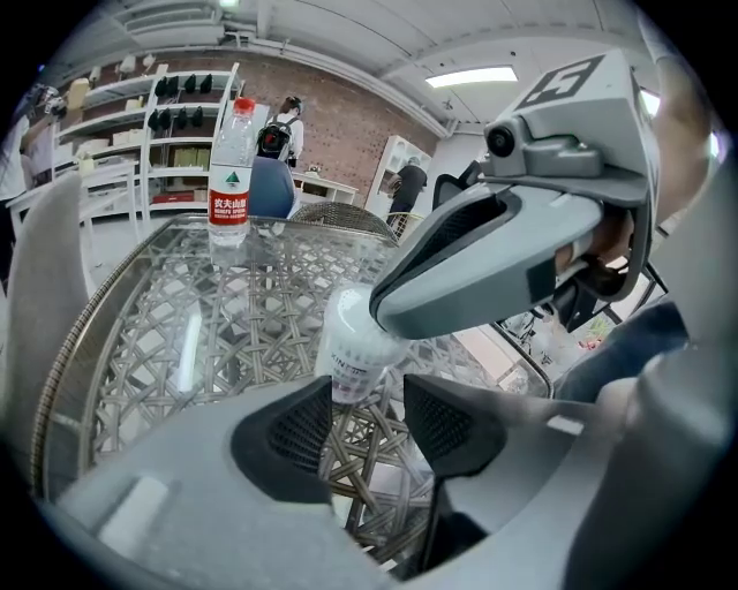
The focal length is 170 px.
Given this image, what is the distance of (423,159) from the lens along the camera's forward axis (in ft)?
10.206

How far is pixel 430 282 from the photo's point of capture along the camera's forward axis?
83 mm

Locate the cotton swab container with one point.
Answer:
(352,347)

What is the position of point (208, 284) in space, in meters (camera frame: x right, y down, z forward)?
(-0.208, -0.008, 0.178)

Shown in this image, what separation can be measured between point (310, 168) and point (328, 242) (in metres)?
3.094

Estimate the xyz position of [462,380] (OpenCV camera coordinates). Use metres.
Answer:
(0.121, 0.116, 0.191)

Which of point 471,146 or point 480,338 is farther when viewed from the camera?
point 471,146

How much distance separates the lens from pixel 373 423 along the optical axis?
4.88 inches

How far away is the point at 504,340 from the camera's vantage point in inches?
11.89

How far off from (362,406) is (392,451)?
4.5cm

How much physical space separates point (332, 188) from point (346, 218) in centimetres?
223.3

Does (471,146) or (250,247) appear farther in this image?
(471,146)

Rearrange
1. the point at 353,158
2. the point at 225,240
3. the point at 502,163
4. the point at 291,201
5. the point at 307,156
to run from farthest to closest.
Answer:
the point at 353,158, the point at 307,156, the point at 291,201, the point at 225,240, the point at 502,163

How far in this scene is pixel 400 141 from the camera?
2676 millimetres

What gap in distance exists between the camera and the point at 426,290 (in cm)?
8.4

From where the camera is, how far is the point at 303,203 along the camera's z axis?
9.369 feet

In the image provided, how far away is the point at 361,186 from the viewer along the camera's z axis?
3.243 meters

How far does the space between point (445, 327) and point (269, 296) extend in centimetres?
20.5
